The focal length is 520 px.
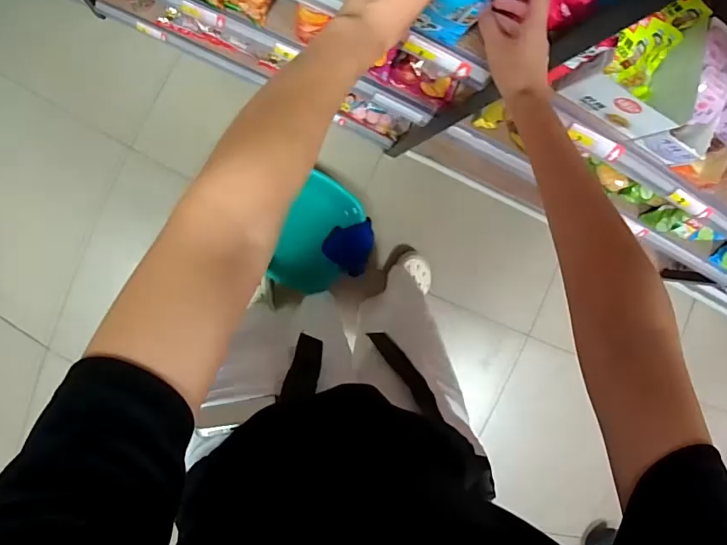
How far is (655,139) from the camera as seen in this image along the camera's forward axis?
2.099ft

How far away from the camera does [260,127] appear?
269mm

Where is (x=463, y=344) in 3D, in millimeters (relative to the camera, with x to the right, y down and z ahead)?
(283, 211, 1457)

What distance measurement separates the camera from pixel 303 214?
4.246 ft

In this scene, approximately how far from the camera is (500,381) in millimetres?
1479

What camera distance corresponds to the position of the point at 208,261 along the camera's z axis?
228 mm

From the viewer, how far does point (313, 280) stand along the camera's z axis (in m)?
1.280

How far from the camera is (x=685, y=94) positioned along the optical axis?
55.3 cm

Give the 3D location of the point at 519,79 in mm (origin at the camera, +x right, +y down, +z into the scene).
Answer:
(136, -164, 411)

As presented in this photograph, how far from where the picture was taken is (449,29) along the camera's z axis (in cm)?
57.8

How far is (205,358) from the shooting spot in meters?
0.217

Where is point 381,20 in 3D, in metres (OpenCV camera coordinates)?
(0.013, -0.200, 0.377)
